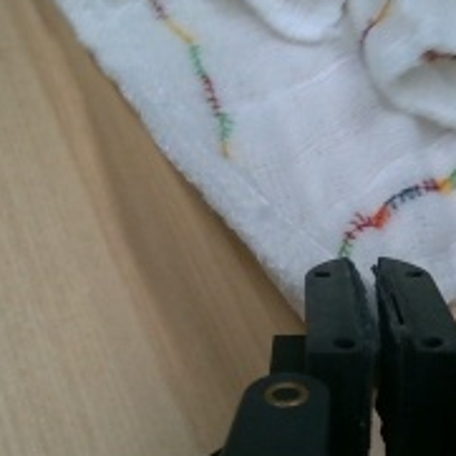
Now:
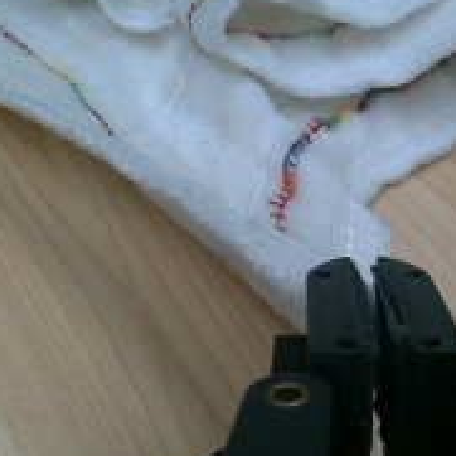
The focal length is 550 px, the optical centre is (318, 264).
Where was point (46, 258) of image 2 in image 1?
[225, 255]
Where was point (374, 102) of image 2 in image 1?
out of view
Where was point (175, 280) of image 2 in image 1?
hidden
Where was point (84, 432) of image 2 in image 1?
hidden
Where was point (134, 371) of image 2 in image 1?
hidden
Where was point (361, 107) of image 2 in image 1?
out of view
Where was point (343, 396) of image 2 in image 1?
on the gripper
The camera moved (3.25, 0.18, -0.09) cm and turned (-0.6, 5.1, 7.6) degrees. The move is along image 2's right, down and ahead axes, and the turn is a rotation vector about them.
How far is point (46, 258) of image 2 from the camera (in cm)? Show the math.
In image 1: (225, 255)
Lens distortion: small
Corrected for the turn = (225, 255) rotated by (0.6, -5.1, -7.6) degrees = (173, 265)
Shift in x = 173 − 46 = 127 px
Pixels from centre = 173 − 318 = -145 px
Depth = (focal length × move right − pixels from centre × move ahead) ÷ shift = (550 × 3.25 − (-145) × (-0.09)) ÷ 127 = (1787.5 − 13.05) ÷ 127 = 1774.45 ÷ 127 = 14.0 cm
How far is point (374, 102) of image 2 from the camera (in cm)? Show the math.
In image 1: out of view, so can't triangulate
Estimated depth ≈ 17.7 cm
